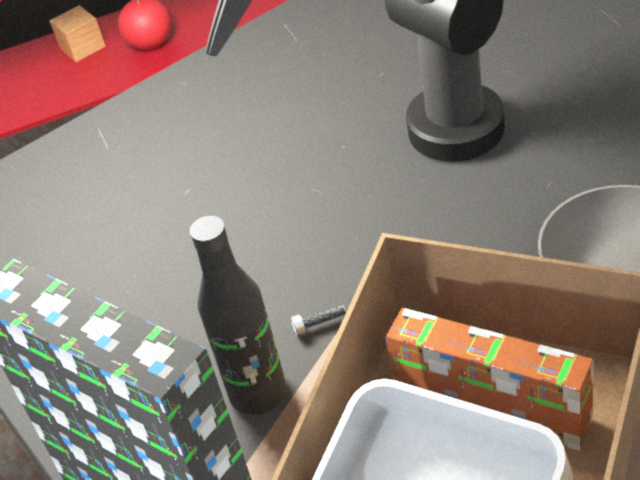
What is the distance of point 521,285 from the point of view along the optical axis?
3.687 feet

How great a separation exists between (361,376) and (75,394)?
12.51 inches

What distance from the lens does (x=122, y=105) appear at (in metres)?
1.560

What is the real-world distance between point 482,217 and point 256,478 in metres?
0.398

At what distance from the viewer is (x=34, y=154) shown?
151.5 centimetres

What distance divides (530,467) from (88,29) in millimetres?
1212

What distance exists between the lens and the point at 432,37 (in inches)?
50.09

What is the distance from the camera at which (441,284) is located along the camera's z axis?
116.4 centimetres

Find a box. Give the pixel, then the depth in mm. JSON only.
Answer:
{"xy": [494, 372], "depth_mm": 1052}

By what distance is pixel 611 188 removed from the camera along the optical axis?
1.255 meters

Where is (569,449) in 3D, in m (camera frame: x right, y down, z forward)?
(0.228, 0.191, 1.081)

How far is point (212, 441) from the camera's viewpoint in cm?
89.9

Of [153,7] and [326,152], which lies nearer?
[326,152]

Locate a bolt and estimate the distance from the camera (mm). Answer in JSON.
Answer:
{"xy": [315, 320], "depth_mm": 1222}

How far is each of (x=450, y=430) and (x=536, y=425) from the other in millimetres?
96

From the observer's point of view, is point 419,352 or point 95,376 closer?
point 95,376

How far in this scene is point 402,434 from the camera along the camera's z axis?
1.023 metres

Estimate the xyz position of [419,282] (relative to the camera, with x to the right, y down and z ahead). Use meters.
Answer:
(0.099, 0.042, 1.174)

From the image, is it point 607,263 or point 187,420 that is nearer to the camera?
point 187,420
